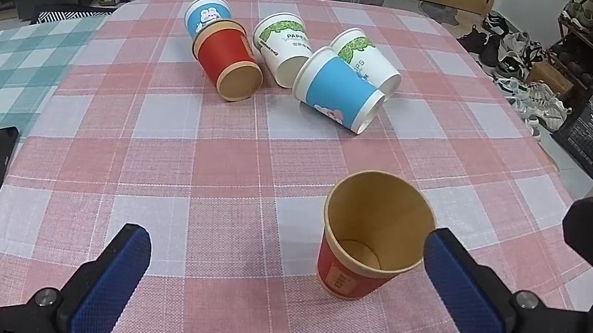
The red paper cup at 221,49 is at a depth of 35.9cm.
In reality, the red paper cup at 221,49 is 5.7cm wide.
